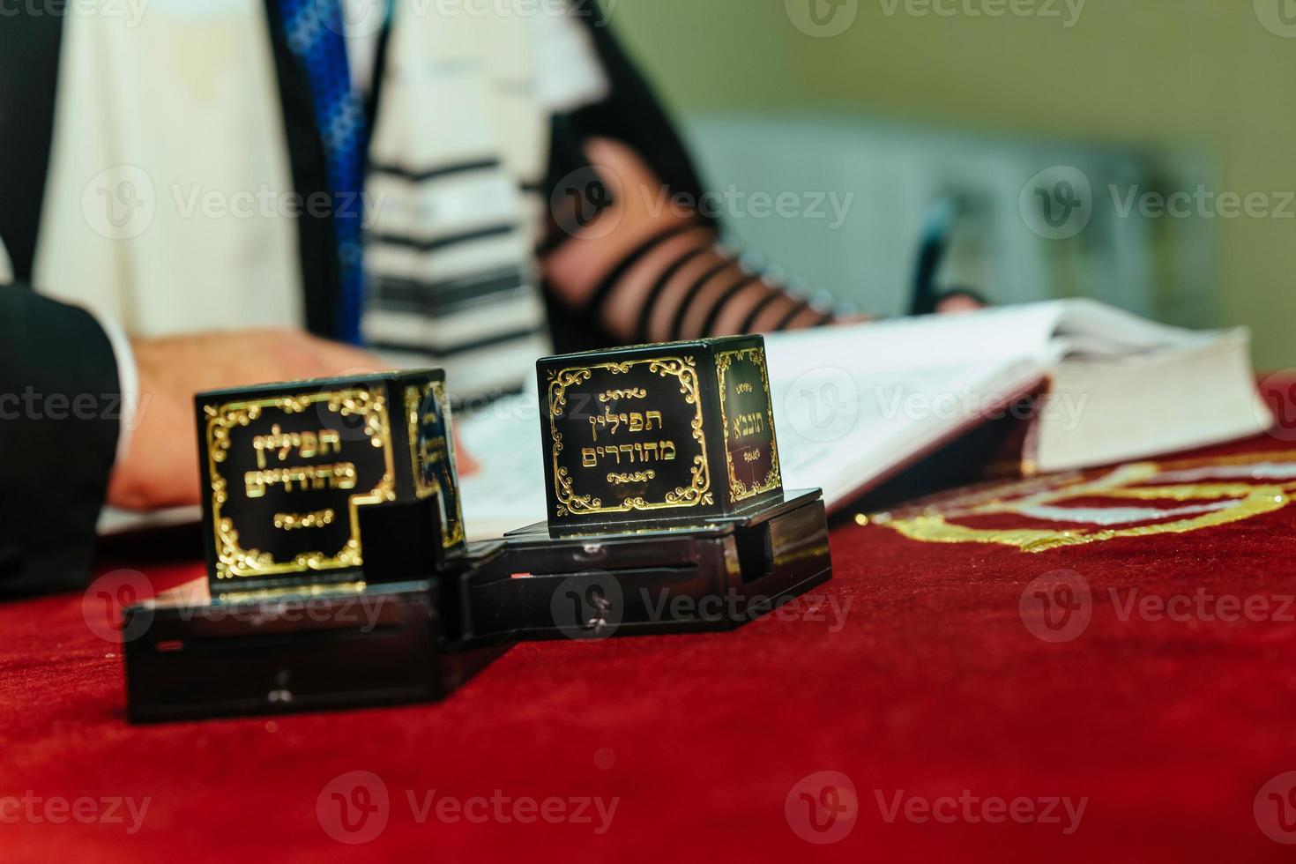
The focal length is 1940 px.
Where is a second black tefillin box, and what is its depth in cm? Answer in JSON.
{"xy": [658, 499], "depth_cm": 37.3}
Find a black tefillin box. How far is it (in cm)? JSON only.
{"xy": [317, 556], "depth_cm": 35.8}
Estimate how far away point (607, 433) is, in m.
0.376
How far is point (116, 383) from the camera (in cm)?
53.1
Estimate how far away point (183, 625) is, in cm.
34.7
